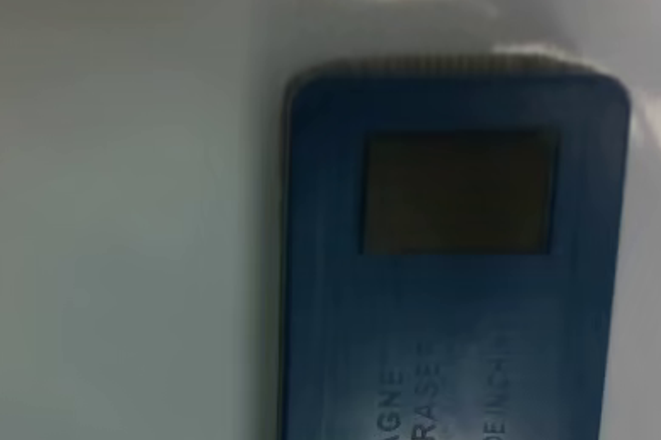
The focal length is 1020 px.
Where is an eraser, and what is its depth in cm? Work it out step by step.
Position in the image: (447, 371)
Opposite edges: (279, 355), (603, 370)
Apparent size = √((603 - 279)² + (370 - 355)²) = 324 px
Physical size ≈ 5.4 cm
Distance from the camera = focal length · physical size / apparent size = 1020 · 5.4 / 324 = 17.0 cm
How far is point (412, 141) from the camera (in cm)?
16.9
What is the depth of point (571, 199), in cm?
16.9
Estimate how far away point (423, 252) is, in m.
0.173
